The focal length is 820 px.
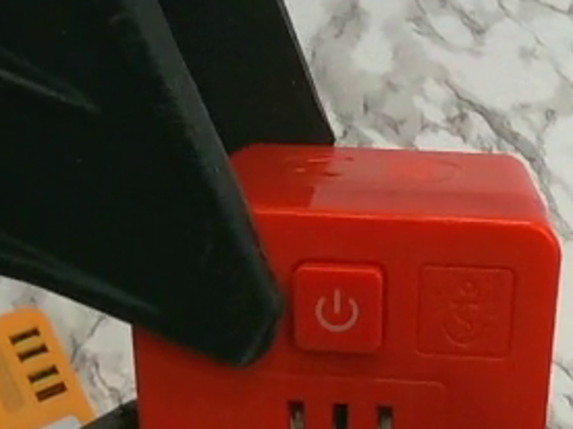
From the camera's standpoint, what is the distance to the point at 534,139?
1.856ft

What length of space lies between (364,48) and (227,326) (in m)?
0.507

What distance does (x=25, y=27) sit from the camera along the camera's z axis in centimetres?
9.5

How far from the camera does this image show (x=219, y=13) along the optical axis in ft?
0.501

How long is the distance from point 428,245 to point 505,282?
0.037 ft

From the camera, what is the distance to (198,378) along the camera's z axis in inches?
4.55

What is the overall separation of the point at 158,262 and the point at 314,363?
0.98 inches

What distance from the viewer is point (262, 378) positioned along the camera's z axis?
114mm

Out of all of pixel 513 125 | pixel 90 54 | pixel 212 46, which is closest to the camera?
pixel 90 54

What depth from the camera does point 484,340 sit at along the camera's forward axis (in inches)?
4.19

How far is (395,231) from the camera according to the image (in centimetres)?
10.6

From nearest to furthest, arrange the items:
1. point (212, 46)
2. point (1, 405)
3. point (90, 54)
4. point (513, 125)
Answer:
point (90, 54)
point (212, 46)
point (1, 405)
point (513, 125)

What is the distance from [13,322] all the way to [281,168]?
0.305 metres

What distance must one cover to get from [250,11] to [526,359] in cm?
8.1

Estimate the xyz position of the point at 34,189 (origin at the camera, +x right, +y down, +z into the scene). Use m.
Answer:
(-0.029, -0.003, 0.103)

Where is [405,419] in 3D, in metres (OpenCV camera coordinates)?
(0.017, 0.029, 0.111)

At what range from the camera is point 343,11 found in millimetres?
612

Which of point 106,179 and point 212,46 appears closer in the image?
point 106,179

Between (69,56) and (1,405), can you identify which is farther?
(1,405)

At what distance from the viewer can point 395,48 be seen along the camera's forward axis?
59.9 cm

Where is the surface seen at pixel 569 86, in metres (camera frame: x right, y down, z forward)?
(0.214, -0.098, 0.603)

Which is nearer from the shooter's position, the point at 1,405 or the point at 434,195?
the point at 434,195

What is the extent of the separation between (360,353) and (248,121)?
0.064m
